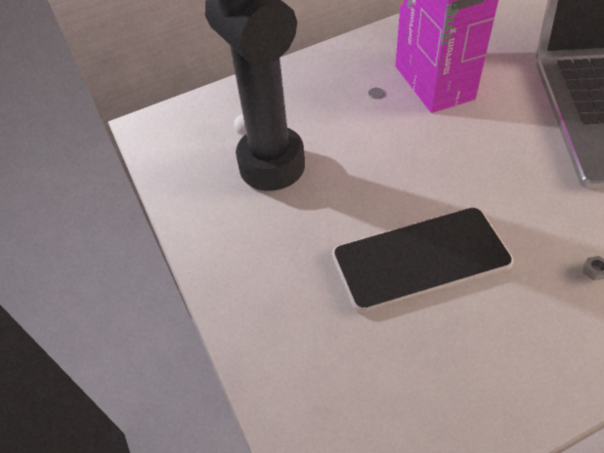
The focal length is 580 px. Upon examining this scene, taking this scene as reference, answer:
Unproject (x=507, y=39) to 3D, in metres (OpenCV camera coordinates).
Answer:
(0.267, -0.244, 0.759)

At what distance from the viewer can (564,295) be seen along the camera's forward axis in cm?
53.4

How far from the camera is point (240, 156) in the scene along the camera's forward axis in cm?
61.4

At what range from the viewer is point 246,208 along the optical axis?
61.6cm

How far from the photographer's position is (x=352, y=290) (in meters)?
0.54

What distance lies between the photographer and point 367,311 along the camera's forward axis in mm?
531

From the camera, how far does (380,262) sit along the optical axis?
0.56 m

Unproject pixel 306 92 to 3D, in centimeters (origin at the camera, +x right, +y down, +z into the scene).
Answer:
(0.5, -16.9, 72.3)

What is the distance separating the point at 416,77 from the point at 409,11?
0.254 feet

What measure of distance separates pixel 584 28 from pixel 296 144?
0.38 m

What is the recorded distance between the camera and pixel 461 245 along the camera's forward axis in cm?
56.2

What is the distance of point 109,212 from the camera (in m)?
1.81

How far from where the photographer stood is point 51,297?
1.63 metres

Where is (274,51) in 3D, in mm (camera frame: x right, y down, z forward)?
(-24, -152, 494)

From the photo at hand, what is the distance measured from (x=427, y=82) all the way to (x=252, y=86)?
0.24m
